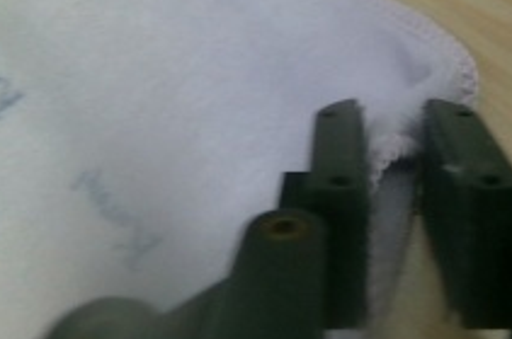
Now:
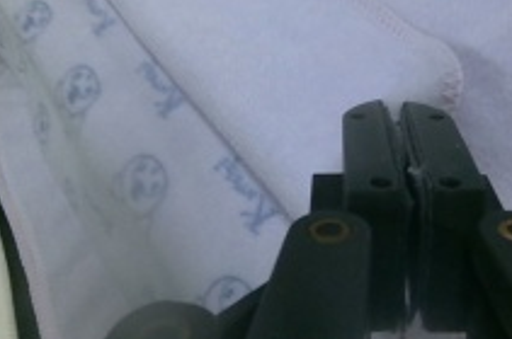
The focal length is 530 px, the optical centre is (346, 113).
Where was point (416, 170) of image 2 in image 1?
on the gripper
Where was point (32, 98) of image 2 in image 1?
out of view
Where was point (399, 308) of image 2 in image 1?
on the gripper
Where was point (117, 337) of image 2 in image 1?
on the gripper
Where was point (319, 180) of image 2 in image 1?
on the gripper
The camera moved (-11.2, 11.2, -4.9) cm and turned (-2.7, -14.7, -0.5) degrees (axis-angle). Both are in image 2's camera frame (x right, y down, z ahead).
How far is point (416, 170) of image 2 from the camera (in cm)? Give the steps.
Match in image 1: it moves with the camera, so can't triangulate
Estimated depth ≈ 8.8 cm
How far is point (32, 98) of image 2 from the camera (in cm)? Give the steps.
Match in image 1: out of view, so can't triangulate
Estimated depth ≈ 23.7 cm
